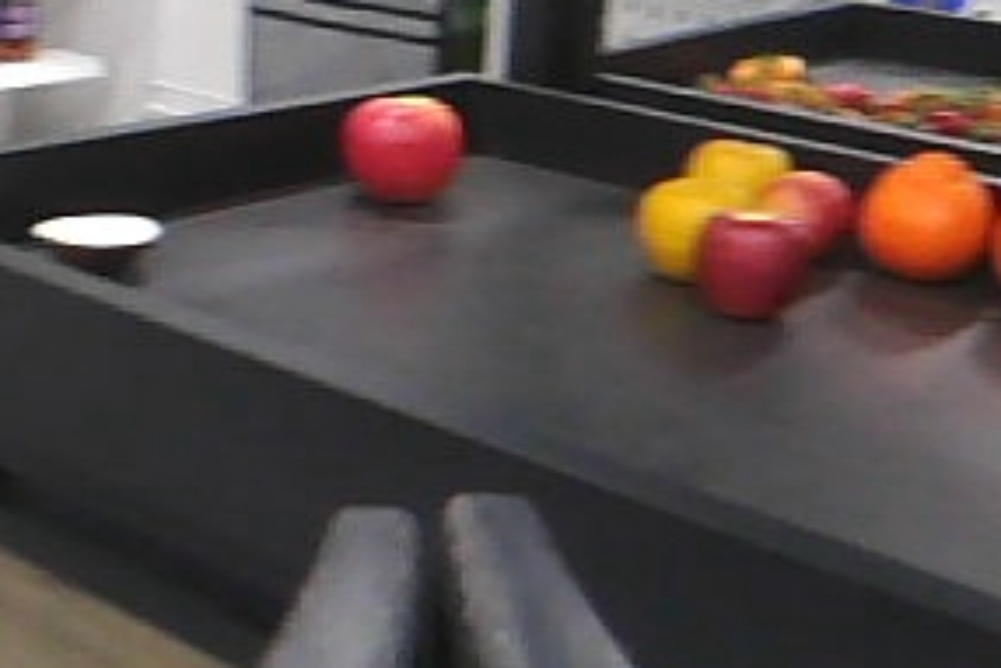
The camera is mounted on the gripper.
How much is the width of the apple at column 397, row 138? (Unit: m) Roughly is fine. 0.1 metres
